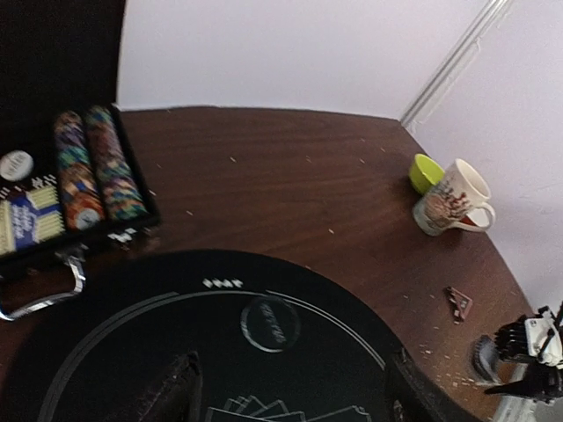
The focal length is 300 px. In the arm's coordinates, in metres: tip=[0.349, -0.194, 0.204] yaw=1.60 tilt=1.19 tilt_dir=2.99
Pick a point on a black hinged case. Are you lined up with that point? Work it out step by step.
Black hinged case: pixel (59, 44)
Going straight down, the gripper lands at: (207, 403)
Error right in the picture ≈ -0.282 m
Error up in the picture ≈ 0.288 m
Picture right, in the arm's axes = (cos(yaw), sin(yaw)) = (cos(1.60), sin(1.60)) = (-0.029, 1.000)
Picture up, in the arm's axes = (-sin(yaw), cos(yaw)) = (-1.000, -0.029)
Move = error right × picture right + error up × picture up = -0.282 × (-0.029, 1.000) + 0.288 × (-1.000, -0.029) = (-0.280, -0.290) m
Goal = tip + move = (0.349, -0.194) + (-0.280, -0.290) = (0.069, -0.484) m
Length of the move = √((-0.280)² + (-0.290)²) = 0.403 m
Lined up (within 0.02 m)? 0.403 ≥ 0.02, so no
